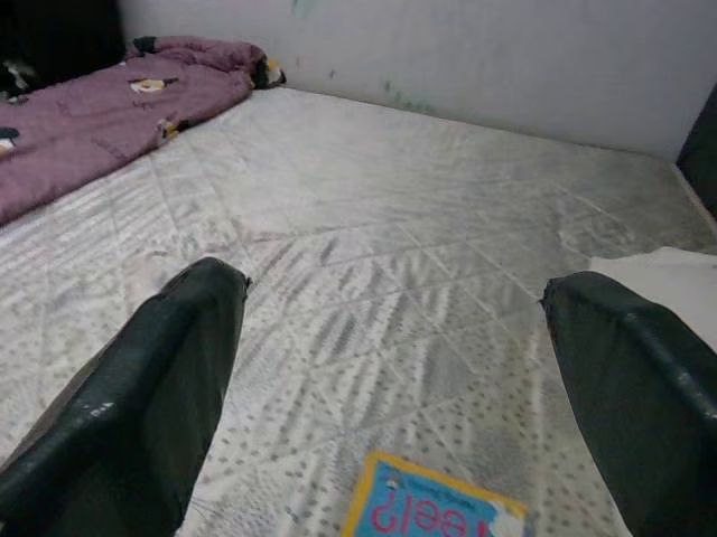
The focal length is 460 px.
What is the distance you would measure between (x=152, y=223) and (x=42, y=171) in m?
0.27

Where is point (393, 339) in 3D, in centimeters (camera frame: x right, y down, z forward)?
(4.9, 10.5, 62.5)

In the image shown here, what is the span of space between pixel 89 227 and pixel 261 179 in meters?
0.34

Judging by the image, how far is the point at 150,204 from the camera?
0.86 m

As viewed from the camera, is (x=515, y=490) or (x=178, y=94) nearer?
(x=515, y=490)

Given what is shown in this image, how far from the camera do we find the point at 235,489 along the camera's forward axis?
1.456 feet

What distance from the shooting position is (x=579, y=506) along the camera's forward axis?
18.21 inches

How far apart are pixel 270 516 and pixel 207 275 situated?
0.42 meters

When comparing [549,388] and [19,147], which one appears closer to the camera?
[549,388]

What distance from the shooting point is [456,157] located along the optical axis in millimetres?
1162

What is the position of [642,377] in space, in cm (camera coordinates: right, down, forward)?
(4.3, 1.7, 6.9)

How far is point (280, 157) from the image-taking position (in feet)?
3.52

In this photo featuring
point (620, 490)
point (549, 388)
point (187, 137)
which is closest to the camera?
point (620, 490)

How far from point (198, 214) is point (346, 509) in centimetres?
59.3

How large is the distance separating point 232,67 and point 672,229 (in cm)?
127.7

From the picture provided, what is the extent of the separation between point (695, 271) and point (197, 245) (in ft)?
2.40

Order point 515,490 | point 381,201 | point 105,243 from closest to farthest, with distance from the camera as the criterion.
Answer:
point 515,490
point 105,243
point 381,201

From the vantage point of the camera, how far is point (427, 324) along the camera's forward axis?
654mm

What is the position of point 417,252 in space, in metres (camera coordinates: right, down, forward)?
(0.104, -0.018, 0.803)

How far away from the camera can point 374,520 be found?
425 millimetres

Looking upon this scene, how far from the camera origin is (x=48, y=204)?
0.83 meters

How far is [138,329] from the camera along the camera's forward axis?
0.07 meters

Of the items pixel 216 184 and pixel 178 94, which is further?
pixel 178 94
